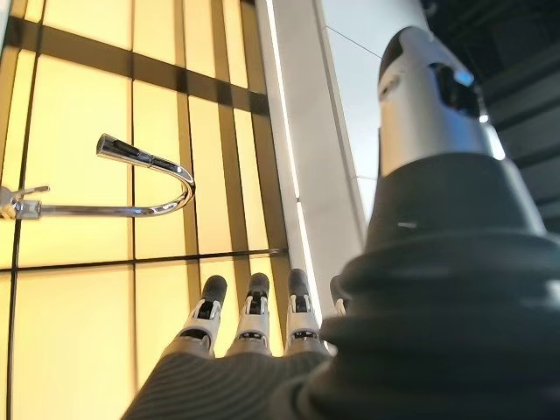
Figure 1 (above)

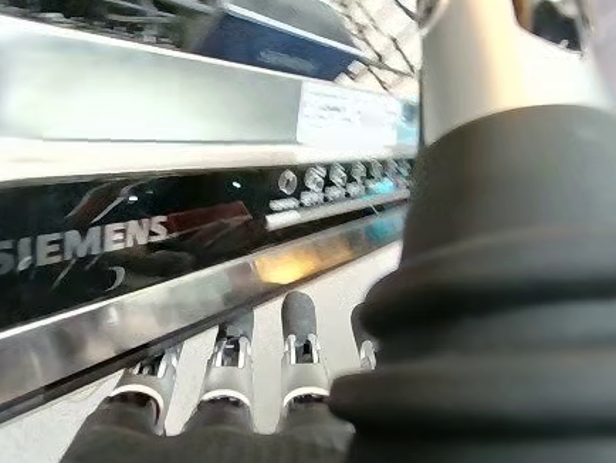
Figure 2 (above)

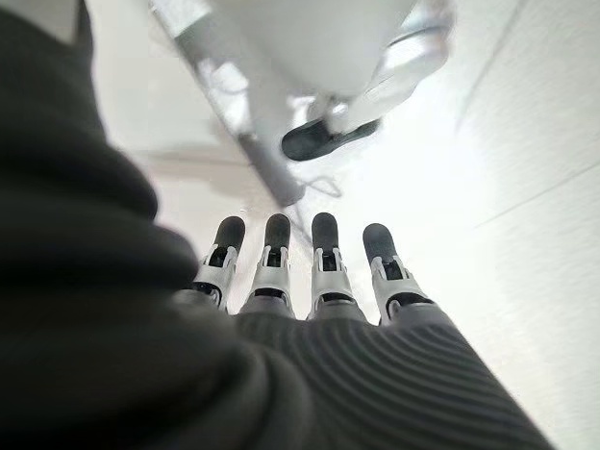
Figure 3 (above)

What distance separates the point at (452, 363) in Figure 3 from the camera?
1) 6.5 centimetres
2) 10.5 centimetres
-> 1
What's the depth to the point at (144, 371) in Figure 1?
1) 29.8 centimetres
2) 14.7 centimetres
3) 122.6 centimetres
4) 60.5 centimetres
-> 4
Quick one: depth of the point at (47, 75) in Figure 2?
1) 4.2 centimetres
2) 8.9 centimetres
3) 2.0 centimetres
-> 2
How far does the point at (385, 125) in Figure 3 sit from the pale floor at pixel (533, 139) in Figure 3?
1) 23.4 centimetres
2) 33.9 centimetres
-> 1
